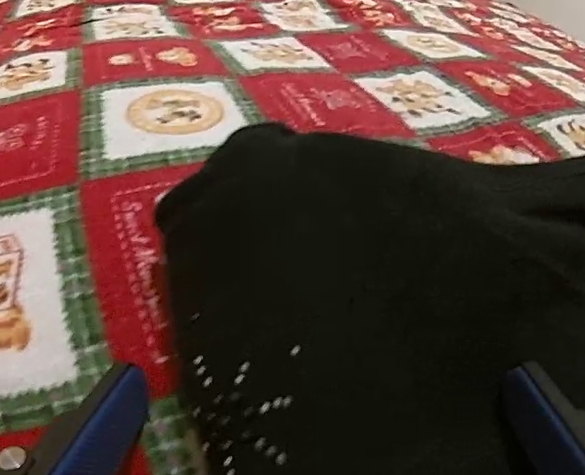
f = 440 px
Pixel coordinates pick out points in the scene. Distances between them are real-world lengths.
> Q: distance between point (176, 178) and point (147, 387)?
9.2 cm
> What's the camera's distance to point (89, 329)?
12.2 cm
> Which has the larger distance to the camera, point (517, 40) or point (70, 259)?
Point (517, 40)
> How far does point (176, 178) lie from the point of view of this shot?
17.5 cm
> I need to know: is point (147, 387) over 7 cm from the camera?
Yes
> Point (211, 138) is how far from the camera?
20.1 cm
> For this image, determine the depth of point (533, 95).
29.8 cm
> Point (70, 259) to point (533, 95), how far?
33.9 cm
